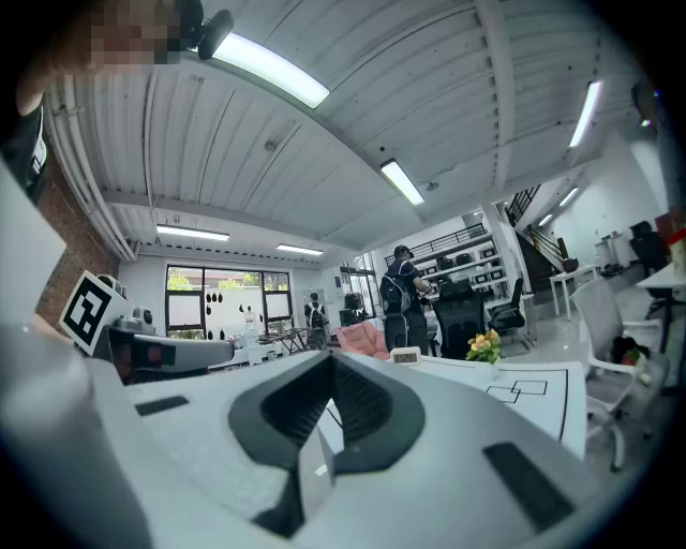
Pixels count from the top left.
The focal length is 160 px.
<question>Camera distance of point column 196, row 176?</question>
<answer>I'd say 1.50 metres.</answer>
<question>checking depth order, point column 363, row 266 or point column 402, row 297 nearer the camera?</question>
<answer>Point column 402, row 297 is in front.</answer>
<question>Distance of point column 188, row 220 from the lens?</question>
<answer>The depth is 2.20 metres.</answer>
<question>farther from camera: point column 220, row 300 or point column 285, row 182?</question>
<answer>Point column 220, row 300, I'd say.</answer>
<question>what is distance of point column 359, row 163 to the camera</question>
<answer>Roughly 1.70 metres from the viewpoint.</answer>
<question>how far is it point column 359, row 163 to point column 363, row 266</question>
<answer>Around 3.94 metres.</answer>
